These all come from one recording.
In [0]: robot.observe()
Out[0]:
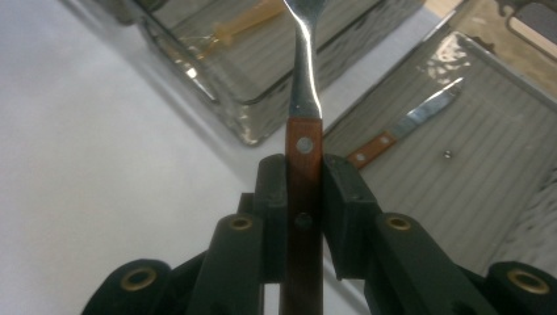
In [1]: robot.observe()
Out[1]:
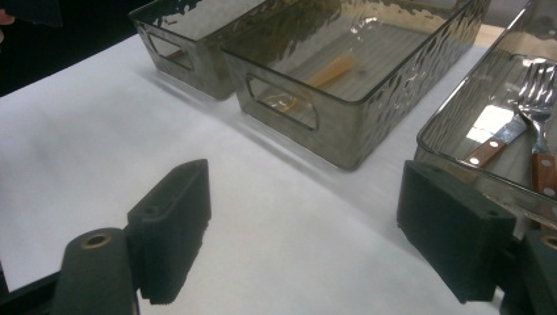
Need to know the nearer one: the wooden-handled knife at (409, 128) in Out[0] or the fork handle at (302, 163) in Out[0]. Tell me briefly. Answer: Pretty sure it's the fork handle.
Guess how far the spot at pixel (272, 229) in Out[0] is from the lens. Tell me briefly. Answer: That's 7.0 cm.
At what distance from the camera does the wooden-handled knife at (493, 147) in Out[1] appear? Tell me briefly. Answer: I'd say 23.8 cm.
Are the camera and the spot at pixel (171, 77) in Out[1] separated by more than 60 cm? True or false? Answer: False
